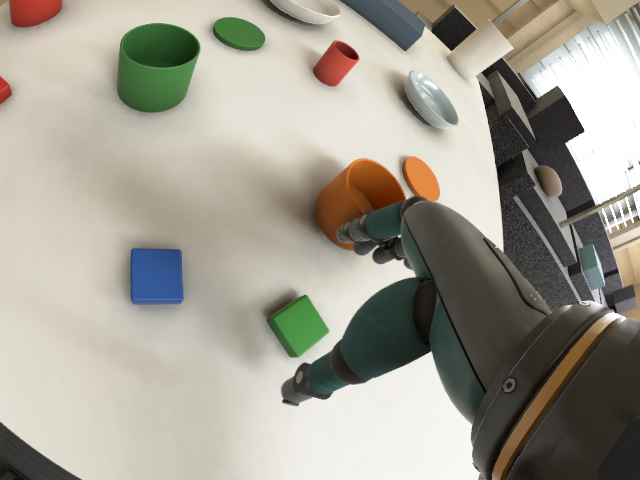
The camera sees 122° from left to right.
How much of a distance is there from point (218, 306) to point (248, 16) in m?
0.38

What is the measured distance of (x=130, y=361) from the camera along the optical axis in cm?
14.8

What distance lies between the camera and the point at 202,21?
0.28 meters

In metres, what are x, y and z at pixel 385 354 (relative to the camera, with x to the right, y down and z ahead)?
(0.023, 0.040, 0.099)

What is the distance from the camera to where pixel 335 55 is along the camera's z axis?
311mm

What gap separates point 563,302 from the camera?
1.89m

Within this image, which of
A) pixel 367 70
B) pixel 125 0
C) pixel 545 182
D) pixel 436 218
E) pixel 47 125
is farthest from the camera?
pixel 545 182

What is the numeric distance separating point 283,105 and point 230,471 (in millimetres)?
329

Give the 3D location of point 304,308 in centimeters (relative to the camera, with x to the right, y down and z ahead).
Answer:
(-1.1, 4.9, 21.1)

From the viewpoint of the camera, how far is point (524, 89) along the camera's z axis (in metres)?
1.38

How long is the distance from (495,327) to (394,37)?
0.70 meters

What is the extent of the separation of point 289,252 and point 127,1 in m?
0.37

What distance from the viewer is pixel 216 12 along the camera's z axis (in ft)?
0.99

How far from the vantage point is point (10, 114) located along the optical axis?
136 millimetres

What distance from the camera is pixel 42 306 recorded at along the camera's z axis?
0.13 m

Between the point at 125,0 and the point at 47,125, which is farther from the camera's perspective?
the point at 125,0

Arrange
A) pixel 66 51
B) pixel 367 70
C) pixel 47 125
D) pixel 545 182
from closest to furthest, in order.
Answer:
pixel 47 125, pixel 66 51, pixel 367 70, pixel 545 182

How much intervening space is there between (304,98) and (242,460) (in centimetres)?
34.9

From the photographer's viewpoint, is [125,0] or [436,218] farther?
[125,0]

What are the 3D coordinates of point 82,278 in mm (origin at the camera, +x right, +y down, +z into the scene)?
(-150, 24, 148)

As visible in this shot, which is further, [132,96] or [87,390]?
[132,96]

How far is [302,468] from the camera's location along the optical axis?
17.5 cm

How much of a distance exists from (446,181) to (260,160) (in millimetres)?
299
